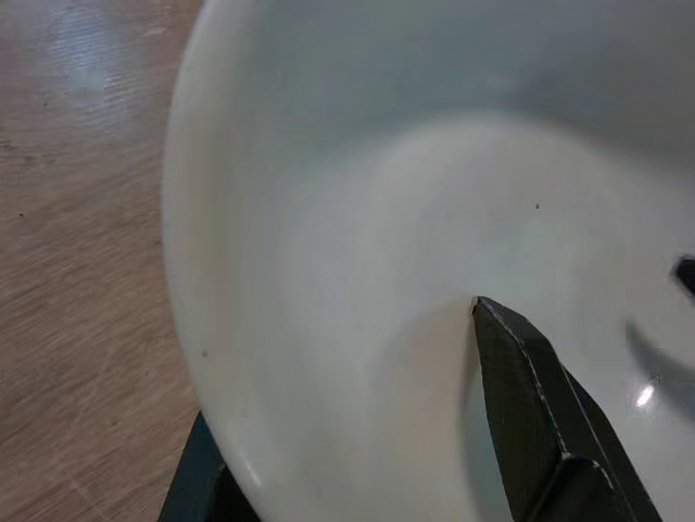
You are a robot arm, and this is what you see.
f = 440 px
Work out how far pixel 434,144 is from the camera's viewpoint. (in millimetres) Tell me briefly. Seen from the camera, pixel 434,144 lies at a depth of 111mm.
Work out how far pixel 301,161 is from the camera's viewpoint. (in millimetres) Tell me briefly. Seen from the camera, pixel 301,161 lies at a depth of 93mm.
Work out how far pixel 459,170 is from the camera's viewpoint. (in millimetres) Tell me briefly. Seen from the camera, pixel 459,170 lies at a depth of 113mm.
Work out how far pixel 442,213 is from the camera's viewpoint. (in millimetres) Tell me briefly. Seen from the camera, pixel 442,213 lies at a depth of 111mm.
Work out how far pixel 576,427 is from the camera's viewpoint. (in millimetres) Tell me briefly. Seen from the camera, pixel 576,427 lies at a depth of 67mm.
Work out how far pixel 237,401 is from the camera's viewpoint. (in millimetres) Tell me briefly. Seen from the camera, pixel 237,401 lies at a depth of 63mm.
